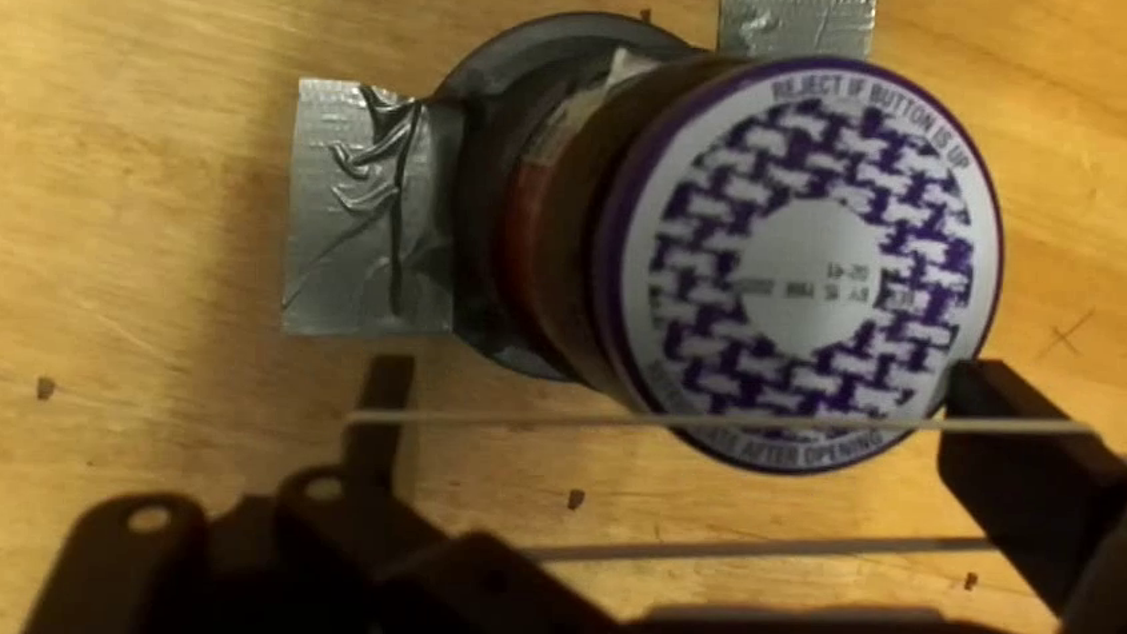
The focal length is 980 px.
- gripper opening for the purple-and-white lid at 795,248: 6.4 centimeters
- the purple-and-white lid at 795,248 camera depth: 14.4 centimeters
